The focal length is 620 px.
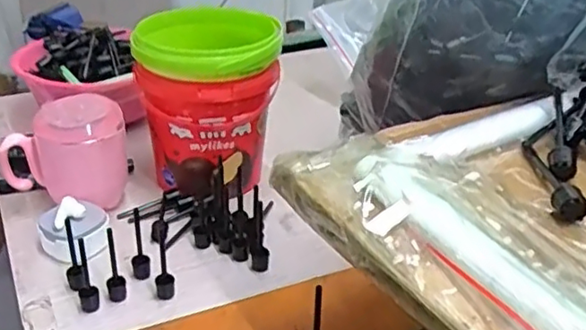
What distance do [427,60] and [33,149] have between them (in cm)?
34.5

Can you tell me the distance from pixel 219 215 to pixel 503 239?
304mm

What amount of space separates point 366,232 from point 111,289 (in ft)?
0.754

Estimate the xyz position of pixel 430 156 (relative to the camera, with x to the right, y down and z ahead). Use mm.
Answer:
(79, -5, 367)

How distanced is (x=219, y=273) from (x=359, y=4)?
17.48 inches

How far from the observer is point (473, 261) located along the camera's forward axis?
28.9 centimetres

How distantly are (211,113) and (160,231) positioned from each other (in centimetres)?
11.4

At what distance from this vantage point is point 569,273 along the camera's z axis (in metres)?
0.294

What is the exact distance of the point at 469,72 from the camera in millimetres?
470

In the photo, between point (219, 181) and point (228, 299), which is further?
point (219, 181)

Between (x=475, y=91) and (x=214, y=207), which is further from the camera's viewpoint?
(x=214, y=207)

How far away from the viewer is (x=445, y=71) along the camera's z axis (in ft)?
1.553

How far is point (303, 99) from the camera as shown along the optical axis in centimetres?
85.0

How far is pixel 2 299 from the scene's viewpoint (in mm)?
1529

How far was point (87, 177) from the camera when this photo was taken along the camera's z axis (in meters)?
0.538

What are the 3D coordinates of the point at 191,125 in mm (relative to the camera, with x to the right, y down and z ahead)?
(-90, -35, 542)

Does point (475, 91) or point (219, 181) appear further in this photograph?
point (219, 181)

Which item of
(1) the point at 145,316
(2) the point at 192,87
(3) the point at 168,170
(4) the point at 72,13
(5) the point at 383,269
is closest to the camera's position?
(5) the point at 383,269

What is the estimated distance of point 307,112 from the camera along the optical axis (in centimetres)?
84.9

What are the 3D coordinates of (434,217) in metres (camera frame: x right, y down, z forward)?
(0.070, 0.026, 0.317)

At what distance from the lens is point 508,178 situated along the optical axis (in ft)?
1.233

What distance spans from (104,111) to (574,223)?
380 mm

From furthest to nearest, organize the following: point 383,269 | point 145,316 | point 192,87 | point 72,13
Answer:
point 72,13, point 192,87, point 145,316, point 383,269
